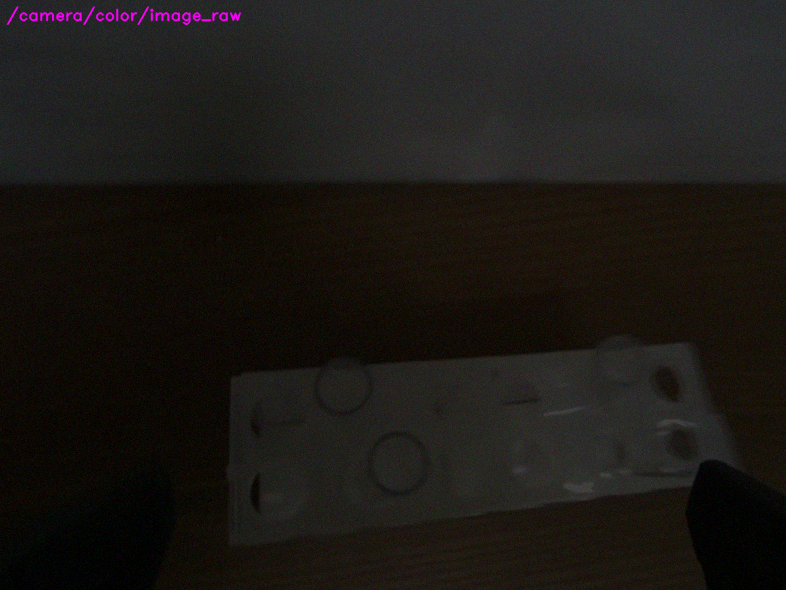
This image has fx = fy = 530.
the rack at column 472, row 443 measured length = 7.2 inches
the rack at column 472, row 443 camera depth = 7.5 inches
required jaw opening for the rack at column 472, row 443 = 2.1 inches
